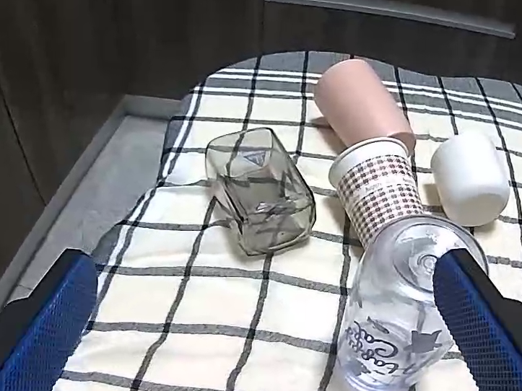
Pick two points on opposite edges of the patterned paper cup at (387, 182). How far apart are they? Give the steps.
Real size ≈ 6.4 cm
Edge pixels: (343, 204), (412, 170)
Size in pixels = sqrt((412 - 343)^2 + (204 - 170)^2) = 77 px
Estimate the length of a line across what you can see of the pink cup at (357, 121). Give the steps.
Real size ≈ 6.9 cm
Edge pixels: (338, 135), (392, 96)
Size in pixels = sqrt((392 - 338)^2 + (135 - 96)^2) = 67 px
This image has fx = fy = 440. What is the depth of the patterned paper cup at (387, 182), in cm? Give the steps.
Distance = focal length * real size / size in pixels = 440 * 6.4 / 77 = 36.6 cm
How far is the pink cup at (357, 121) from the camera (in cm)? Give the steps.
Distance = focal length * real size / size in pixels = 440 * 6.9 / 67 = 45.3 cm
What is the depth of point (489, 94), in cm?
55.7
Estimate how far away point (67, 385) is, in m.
0.25
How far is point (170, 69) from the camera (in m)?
1.15
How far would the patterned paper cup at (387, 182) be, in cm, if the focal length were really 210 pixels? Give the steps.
Distance = focal length * real size / size in pixels = 210 * 6.4 / 77 = 17.5 cm
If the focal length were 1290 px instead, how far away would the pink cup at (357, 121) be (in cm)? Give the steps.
Distance = focal length * real size / size in pixels = 1290 * 6.9 / 67 = 132.9 cm
